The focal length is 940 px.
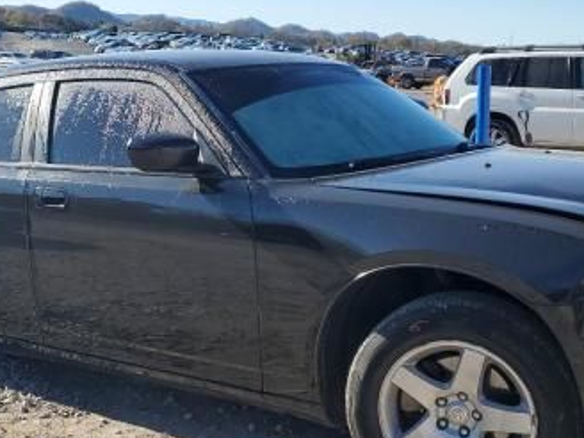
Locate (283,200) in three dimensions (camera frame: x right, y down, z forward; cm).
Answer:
(-3, -7, 353)

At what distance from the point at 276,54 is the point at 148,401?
182 cm

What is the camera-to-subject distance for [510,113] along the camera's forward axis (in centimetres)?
1424

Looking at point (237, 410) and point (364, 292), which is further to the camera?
point (237, 410)

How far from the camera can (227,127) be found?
3790 mm

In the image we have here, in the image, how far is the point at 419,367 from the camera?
10.5ft

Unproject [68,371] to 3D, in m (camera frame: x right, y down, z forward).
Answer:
(-1.20, 0.82, 5.02)

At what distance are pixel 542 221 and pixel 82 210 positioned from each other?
2.00m

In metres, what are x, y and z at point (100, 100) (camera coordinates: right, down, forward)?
(-0.85, -0.53, 4.27)

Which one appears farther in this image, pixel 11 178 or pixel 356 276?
pixel 11 178

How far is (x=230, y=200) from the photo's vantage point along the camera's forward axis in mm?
3637

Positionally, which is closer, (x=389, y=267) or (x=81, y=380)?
(x=389, y=267)

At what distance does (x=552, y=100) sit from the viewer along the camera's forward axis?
1401 centimetres

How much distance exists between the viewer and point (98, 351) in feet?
13.6

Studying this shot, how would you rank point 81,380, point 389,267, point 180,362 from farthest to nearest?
point 81,380 > point 180,362 > point 389,267

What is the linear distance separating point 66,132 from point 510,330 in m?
2.30

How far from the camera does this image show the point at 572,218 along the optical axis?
3008mm

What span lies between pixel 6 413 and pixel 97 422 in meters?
0.48

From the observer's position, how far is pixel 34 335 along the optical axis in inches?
173

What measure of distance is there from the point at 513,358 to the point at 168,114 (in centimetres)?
183

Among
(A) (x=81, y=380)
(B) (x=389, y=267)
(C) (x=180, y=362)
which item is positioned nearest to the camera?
(B) (x=389, y=267)

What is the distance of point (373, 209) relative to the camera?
3.34m

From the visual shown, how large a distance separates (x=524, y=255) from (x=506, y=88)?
11.8 metres
